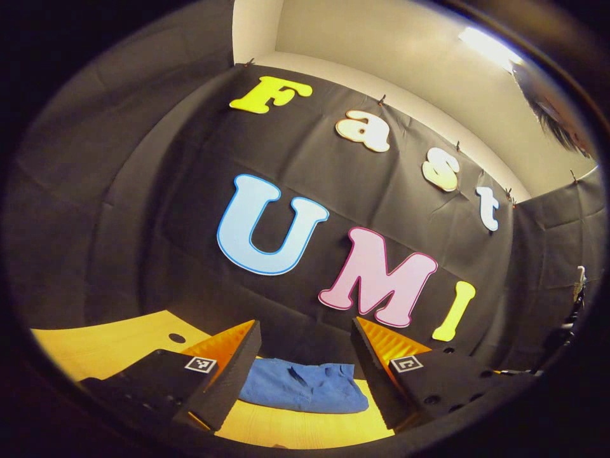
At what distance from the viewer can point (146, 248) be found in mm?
607

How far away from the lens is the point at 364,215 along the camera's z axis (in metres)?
0.66

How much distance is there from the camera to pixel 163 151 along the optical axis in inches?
25.06

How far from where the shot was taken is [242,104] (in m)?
0.74

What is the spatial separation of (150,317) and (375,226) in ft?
2.85

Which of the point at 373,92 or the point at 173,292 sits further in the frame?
the point at 373,92

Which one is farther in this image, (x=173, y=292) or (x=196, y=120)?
(x=196, y=120)

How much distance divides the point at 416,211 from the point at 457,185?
314mm

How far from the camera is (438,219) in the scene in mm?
673

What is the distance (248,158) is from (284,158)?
0.442 ft

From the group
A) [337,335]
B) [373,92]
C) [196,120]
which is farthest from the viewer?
[373,92]

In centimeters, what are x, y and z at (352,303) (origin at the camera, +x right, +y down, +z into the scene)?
(15.6, 27.1, 60.2)

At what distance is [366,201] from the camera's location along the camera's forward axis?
0.67 m

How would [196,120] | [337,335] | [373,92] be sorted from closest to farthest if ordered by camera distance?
[337,335] < [196,120] < [373,92]

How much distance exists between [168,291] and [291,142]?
78.3cm

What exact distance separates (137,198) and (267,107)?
702mm

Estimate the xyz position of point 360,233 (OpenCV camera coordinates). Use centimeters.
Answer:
(18.2, 1.5, 64.6)

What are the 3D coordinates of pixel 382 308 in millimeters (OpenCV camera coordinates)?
(261, 300, 599)

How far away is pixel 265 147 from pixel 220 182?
22.4cm

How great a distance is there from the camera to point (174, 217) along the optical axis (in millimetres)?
636

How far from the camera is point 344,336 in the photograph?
0.58 metres

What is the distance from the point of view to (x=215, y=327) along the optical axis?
0.57 m
